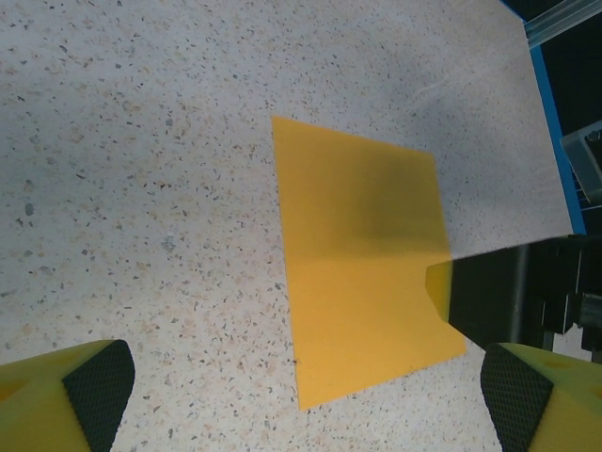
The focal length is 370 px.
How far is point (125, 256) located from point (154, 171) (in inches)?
1.94

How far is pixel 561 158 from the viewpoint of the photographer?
64.0 cm

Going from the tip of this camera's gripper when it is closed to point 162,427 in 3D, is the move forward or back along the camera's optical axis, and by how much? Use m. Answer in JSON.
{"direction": "forward", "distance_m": 0.084}

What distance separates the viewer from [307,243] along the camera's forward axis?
255 mm

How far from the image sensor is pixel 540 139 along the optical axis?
58.8cm

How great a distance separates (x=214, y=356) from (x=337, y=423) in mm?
99

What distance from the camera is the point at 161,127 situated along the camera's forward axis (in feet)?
0.687

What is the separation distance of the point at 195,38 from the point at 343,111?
0.427 feet

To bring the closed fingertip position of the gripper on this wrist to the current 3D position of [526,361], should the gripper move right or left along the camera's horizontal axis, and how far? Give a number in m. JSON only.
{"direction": "right", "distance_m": 0.046}

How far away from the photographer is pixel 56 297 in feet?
0.535

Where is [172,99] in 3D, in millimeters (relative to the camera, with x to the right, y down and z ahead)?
(-77, -75, 218)

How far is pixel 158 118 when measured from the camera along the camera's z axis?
0.210 metres

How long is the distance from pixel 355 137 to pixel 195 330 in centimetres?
20.1

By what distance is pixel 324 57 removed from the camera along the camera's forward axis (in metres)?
0.309

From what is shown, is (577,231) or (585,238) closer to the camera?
(585,238)

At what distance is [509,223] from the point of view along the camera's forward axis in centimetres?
45.5

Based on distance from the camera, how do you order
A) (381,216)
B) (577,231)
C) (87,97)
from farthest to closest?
1. (577,231)
2. (381,216)
3. (87,97)

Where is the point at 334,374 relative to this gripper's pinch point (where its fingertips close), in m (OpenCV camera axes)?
(0.021, 0.066, 0.152)

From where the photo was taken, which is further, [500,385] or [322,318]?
[322,318]

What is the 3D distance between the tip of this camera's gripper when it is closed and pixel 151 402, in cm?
12.3

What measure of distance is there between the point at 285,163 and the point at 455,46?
0.352 metres

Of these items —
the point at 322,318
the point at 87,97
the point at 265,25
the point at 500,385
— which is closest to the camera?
the point at 500,385

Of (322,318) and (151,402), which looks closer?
(151,402)

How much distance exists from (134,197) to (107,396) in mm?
129

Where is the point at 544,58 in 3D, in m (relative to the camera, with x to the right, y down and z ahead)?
(0.481, -0.329, 0.716)

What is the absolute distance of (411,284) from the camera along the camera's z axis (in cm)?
31.4

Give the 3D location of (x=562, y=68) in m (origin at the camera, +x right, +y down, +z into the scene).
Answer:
(0.499, -0.300, 0.692)
